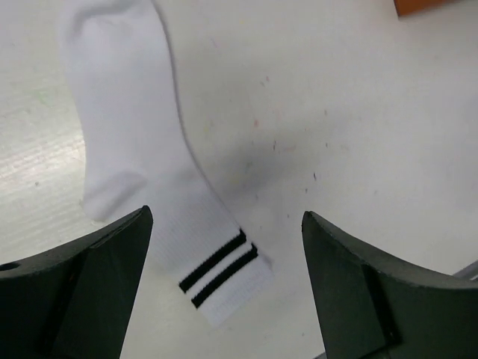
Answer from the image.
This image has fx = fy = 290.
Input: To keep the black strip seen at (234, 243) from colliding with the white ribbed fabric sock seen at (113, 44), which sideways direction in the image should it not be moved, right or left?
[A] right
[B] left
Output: [B] left
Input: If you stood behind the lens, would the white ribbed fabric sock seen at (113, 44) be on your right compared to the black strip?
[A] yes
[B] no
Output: [B] no
